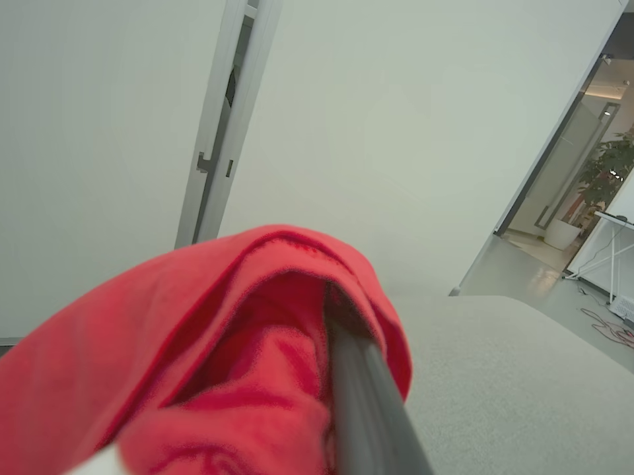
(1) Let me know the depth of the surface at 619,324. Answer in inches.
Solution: 95.0 inches
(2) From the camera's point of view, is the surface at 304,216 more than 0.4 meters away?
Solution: yes
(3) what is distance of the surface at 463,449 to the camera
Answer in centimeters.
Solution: 36.1 centimeters
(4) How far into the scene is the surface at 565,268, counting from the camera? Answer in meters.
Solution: 3.164 meters
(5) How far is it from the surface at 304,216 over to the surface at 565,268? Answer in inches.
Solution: 135.4 inches
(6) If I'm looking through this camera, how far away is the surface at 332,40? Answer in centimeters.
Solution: 59.9 centimeters
